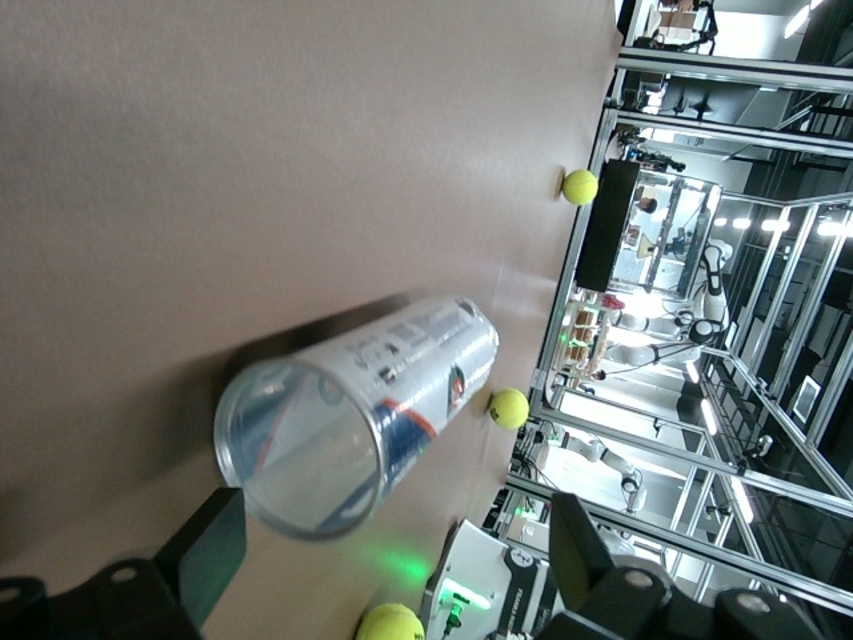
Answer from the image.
In this image, how far are the gripper's fingertips from the can located at <321, 430>? Use millimetres. No need to be exact. Return JSON.
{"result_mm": 69}
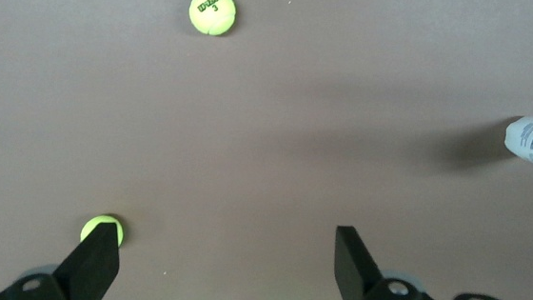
In this image, how far are the gripper's fingertips from the tennis ball located at <212, 11>? Use millimetres. No need to be exact. Return JSON.
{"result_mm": 420}
